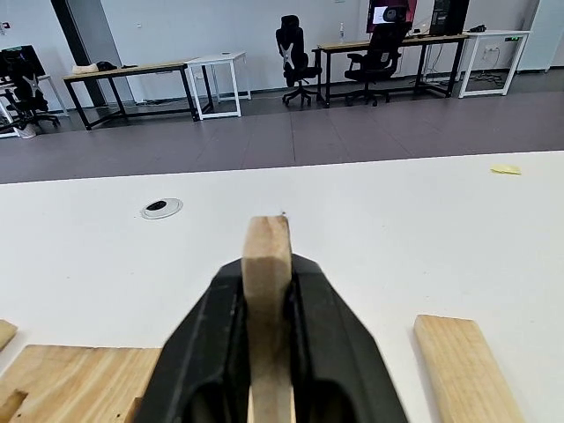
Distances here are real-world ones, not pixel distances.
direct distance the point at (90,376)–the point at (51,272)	0.200m.
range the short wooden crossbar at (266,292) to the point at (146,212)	0.372m.
